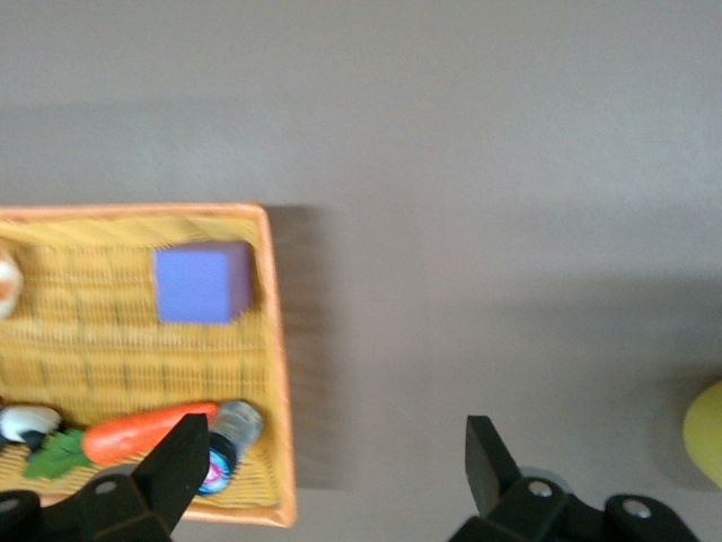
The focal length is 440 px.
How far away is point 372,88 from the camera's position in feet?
1.237

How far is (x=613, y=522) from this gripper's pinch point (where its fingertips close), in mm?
96

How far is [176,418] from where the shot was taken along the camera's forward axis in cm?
42.1

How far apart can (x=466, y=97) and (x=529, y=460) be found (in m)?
0.340

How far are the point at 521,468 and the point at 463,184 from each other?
0.277 meters

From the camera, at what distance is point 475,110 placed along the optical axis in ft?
1.220

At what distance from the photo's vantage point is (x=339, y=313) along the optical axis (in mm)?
412

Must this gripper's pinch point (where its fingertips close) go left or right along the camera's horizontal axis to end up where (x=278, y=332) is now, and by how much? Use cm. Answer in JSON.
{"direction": "left", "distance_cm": 5.9}

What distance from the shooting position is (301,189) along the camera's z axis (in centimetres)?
39.7

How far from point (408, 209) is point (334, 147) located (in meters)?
0.086

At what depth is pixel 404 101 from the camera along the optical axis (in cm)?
37.6

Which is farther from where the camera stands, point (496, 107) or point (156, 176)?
point (156, 176)

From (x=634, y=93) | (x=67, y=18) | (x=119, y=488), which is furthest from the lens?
(x=67, y=18)

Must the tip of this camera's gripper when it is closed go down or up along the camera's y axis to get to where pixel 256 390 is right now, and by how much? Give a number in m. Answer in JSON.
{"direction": "down", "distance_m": 0.049}

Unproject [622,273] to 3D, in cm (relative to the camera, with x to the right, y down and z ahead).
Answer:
(22.6, -0.2, 38.1)

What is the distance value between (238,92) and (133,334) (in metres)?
0.257

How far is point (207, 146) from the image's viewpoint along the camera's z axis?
0.400m

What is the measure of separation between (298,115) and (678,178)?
32.9cm

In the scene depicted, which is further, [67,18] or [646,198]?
[67,18]

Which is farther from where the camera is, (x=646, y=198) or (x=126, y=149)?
(x=126, y=149)

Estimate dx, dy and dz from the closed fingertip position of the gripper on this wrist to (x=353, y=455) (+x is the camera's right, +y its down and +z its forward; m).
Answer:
(-0.001, 0.117, 0.271)

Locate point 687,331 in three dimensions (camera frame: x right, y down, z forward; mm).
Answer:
(286, 49, 384)

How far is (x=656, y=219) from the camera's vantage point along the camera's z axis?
1.218 ft

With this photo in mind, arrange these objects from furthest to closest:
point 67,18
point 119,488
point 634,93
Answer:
point 67,18 → point 634,93 → point 119,488

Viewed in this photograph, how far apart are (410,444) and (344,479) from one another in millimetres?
78

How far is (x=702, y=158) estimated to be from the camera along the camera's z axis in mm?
360

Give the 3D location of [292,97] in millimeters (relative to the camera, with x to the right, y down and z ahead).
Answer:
(-64, -157, 385)
